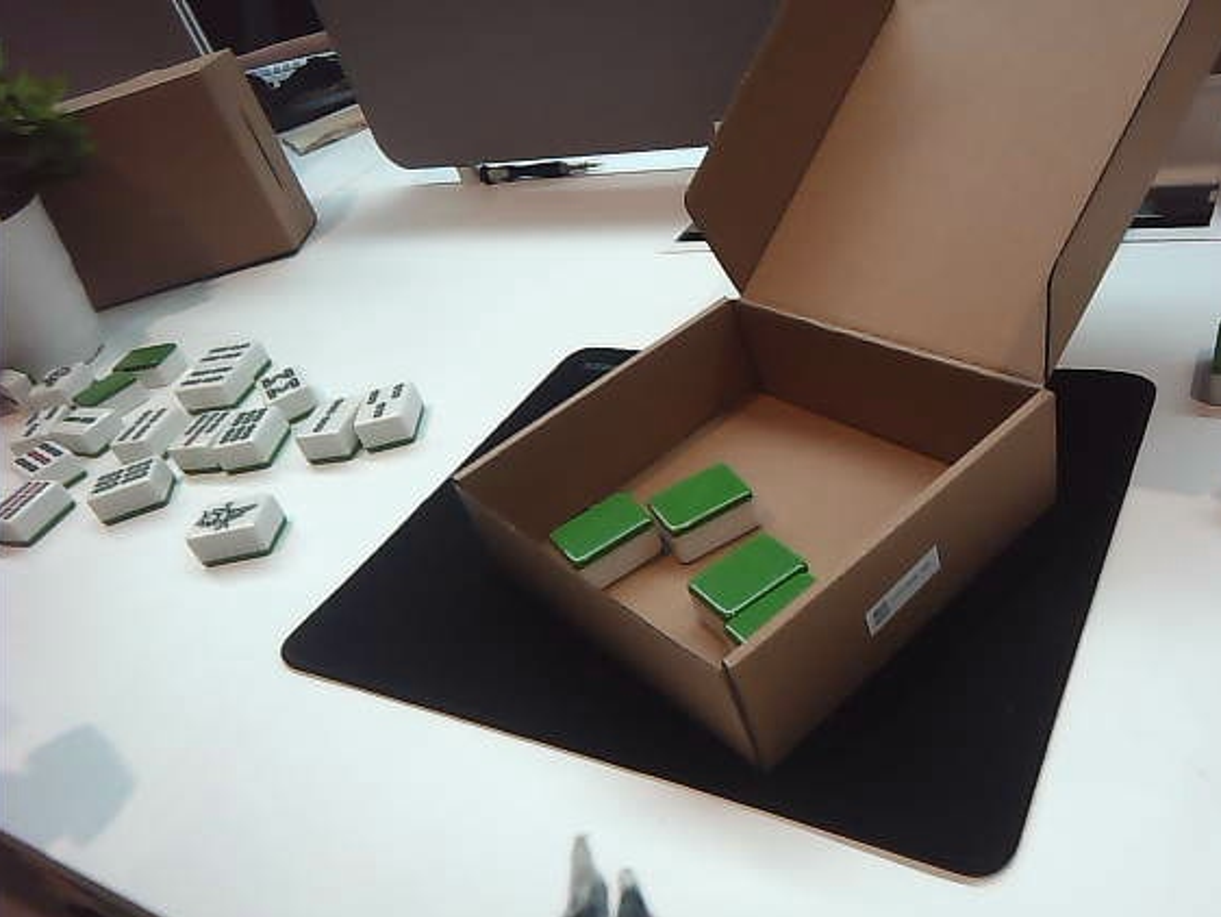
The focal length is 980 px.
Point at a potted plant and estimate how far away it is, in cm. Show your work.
Pixel: (48, 327)
Edges: (35, 77), (48, 368)
Span in the image = √((48 − 35)² + (368 − 77)²) = 291 px
Physical span ≈ 24.6 cm
Depth = focal length × physical span / span in the image = 980 × 24.6 / 291 = 82.8 cm
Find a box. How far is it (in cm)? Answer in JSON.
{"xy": [917, 190], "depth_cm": 48.8}
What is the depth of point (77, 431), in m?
0.726
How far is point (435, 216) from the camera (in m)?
0.957
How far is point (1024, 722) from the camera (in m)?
0.358
